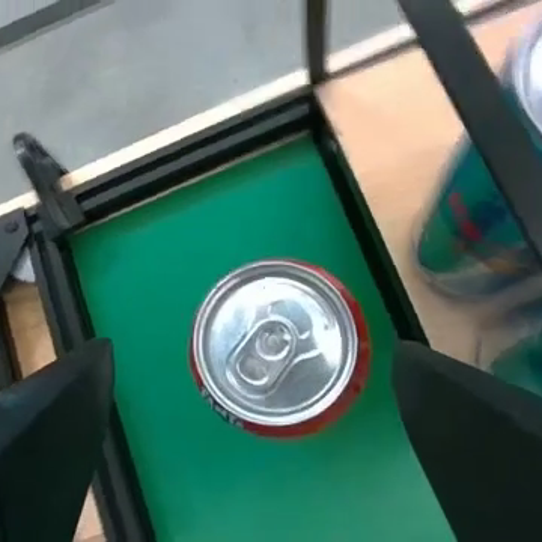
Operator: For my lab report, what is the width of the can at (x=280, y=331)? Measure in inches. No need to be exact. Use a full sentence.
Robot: The can at (x=280, y=331) is approximately 2 inches in width.
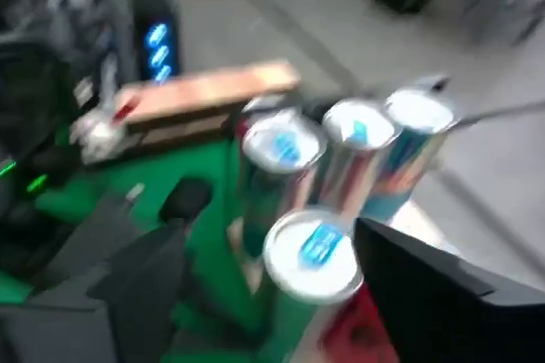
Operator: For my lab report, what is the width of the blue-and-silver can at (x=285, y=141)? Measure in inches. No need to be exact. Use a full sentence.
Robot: The blue-and-silver can at (x=285, y=141) is approximately 2 inches in width.
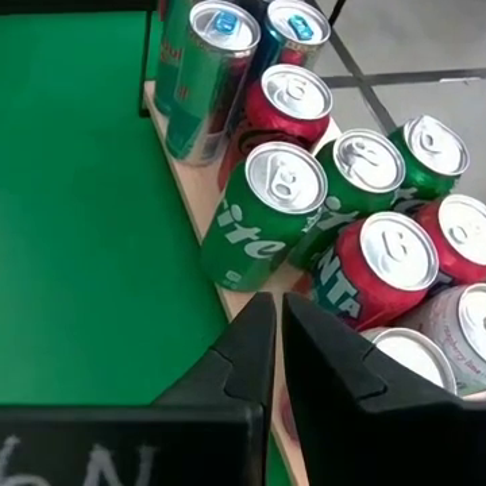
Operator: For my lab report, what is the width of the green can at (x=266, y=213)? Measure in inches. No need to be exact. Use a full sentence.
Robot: The green can at (x=266, y=213) is approximately 2 inches in width.
